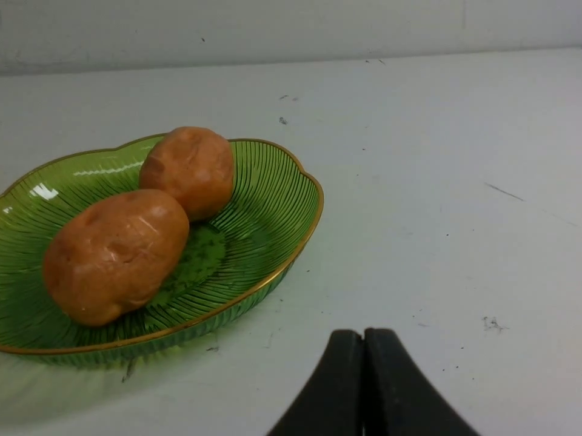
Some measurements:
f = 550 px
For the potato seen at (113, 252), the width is 8.8 centimeters.
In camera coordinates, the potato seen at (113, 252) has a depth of 30.9 centimeters.
